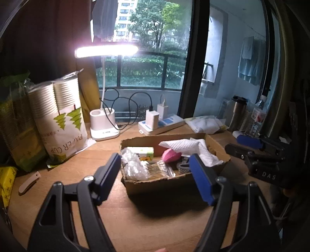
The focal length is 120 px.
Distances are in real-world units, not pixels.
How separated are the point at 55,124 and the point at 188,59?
60.6cm

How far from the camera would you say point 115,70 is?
0.489 metres

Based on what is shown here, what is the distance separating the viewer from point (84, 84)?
0.342 m

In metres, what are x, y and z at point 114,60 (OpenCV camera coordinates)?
(-0.178, -0.294, 0.464)

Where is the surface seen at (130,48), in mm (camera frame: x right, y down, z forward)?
(-59, -192, 249)

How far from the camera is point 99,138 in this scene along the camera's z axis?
361mm

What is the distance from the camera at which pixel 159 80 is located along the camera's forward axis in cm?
57.0

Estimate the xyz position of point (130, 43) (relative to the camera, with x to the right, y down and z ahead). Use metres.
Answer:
(-0.057, -0.195, 0.235)

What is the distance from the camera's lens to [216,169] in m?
0.242

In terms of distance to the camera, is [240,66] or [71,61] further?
[240,66]

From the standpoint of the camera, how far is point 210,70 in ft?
6.645

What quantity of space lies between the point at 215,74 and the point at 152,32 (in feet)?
6.473

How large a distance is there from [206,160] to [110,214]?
246 mm

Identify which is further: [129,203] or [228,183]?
[129,203]

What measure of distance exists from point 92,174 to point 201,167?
10.48 inches

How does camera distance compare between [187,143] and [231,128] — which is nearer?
[187,143]

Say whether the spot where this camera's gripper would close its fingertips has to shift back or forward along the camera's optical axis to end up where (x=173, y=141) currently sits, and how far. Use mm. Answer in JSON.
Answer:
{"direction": "forward", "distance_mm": 142}

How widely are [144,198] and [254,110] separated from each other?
562mm

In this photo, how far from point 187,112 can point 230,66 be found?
196.6 centimetres

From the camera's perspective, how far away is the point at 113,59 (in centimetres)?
46.1

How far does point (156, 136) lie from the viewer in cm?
31.2

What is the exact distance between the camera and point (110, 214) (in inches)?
6.88

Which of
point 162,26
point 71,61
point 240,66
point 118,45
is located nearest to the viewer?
point 118,45

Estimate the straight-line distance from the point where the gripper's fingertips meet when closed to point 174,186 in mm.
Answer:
151

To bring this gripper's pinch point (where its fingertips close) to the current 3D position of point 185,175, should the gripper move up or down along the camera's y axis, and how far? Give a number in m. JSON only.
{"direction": "down", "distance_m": 0.061}

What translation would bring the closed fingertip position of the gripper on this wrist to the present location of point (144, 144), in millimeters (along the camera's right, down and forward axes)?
(-24, 16, 179)

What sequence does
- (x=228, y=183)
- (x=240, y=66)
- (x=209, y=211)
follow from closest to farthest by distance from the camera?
1. (x=228, y=183)
2. (x=209, y=211)
3. (x=240, y=66)
